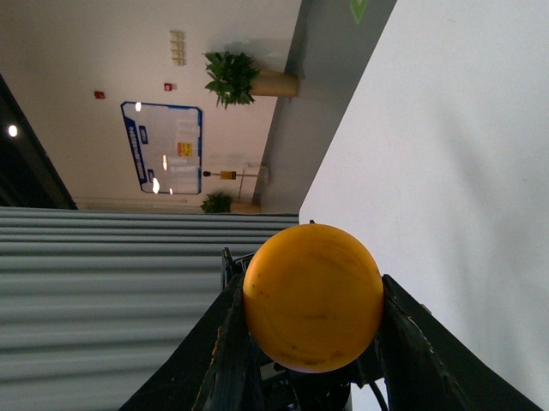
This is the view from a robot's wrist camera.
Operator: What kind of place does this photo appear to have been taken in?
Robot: It appears to be an indoor room with pale walls and potted plants.
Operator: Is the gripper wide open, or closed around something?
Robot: The gripper is closed around a round orange object.
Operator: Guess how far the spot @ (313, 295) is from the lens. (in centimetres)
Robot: 8.6
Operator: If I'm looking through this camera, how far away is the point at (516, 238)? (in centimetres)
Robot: 27.9
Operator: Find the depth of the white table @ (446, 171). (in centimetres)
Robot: 36.3
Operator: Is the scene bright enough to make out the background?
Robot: Yes, the room is lit well enough to make out the background, though parts of the foreground are dark.
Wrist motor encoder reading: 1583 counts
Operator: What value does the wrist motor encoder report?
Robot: The wrist motor encoder reports 1583 counts.
